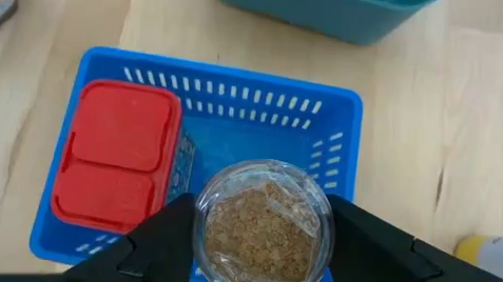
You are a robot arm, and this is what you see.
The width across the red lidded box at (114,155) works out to 46 mm.
